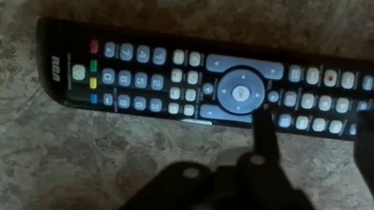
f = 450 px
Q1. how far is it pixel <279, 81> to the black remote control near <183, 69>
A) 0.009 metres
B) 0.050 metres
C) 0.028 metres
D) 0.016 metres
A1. B

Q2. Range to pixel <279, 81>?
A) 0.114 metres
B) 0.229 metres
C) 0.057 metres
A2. B

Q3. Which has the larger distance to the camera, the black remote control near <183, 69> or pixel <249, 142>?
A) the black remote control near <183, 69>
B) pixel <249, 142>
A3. B

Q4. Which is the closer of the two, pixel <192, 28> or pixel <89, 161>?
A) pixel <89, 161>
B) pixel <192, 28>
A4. B

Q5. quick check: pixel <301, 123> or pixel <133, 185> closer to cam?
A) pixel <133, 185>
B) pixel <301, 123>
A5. B

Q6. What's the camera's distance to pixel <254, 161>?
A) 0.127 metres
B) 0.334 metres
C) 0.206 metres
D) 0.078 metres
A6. A

